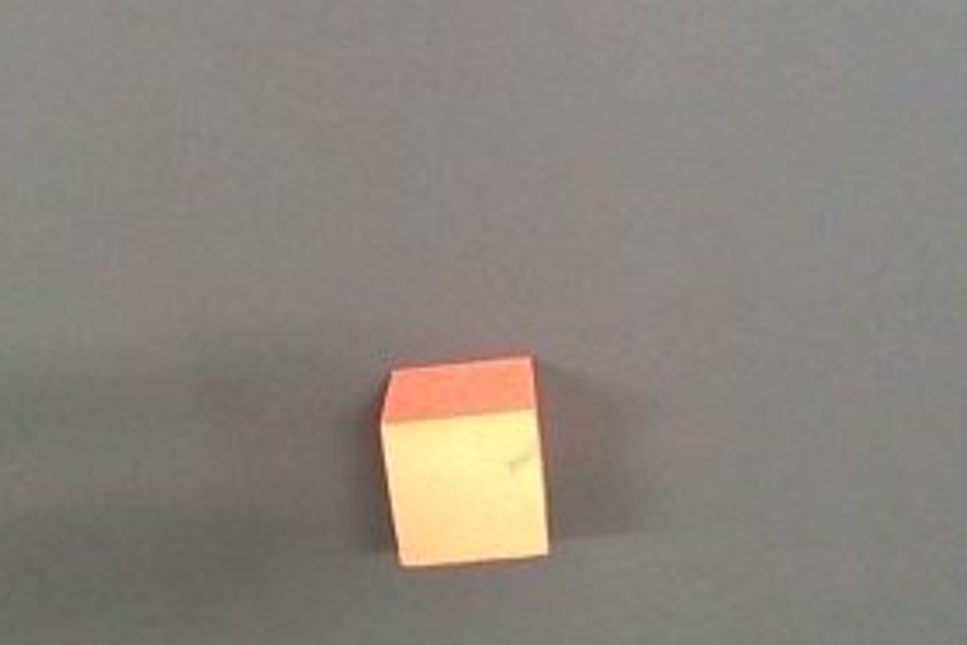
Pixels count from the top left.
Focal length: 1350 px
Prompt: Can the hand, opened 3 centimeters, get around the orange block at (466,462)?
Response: no

